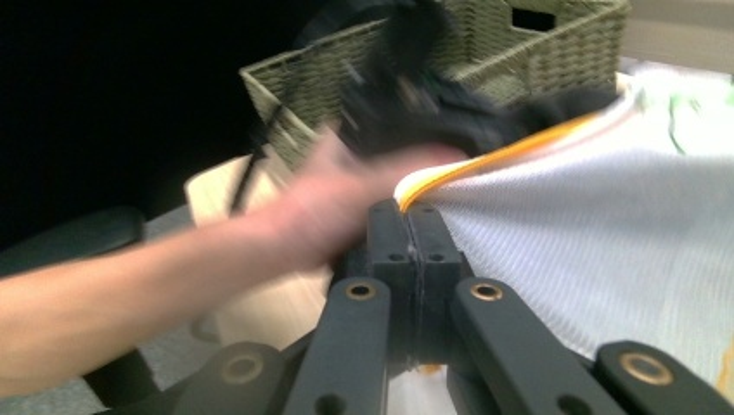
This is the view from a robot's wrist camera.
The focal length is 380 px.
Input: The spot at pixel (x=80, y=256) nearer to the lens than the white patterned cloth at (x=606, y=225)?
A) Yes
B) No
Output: B) No
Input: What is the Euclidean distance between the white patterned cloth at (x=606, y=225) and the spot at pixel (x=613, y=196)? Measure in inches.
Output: 0.4 inches
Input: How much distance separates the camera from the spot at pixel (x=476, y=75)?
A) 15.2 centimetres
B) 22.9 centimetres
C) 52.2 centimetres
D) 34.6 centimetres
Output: D) 34.6 centimetres
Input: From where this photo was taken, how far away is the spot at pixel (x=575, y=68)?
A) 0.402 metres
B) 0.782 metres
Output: A) 0.402 metres
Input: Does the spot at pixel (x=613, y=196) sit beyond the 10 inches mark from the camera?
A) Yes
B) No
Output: B) No
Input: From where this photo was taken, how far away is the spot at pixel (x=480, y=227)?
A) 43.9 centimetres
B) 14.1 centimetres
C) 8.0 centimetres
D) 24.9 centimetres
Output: B) 14.1 centimetres
